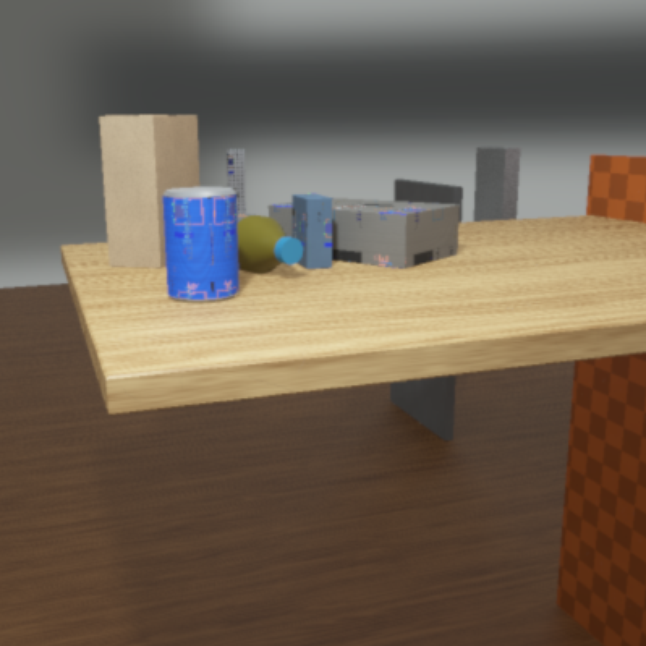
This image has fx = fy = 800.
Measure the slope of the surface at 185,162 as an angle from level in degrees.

90 deg

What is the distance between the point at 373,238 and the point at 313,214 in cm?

8.5 centimeters

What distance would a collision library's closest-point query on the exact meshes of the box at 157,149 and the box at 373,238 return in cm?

9.8 centimeters

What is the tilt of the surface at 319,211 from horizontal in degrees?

90 deg

